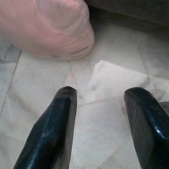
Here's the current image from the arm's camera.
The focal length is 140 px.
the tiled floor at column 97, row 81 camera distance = 66.0 cm.
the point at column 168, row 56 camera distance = 61.6 cm.
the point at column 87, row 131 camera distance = 65.8 cm.
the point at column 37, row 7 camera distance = 37.8 cm.
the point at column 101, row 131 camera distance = 64.8 cm.
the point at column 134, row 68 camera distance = 63.6 cm.
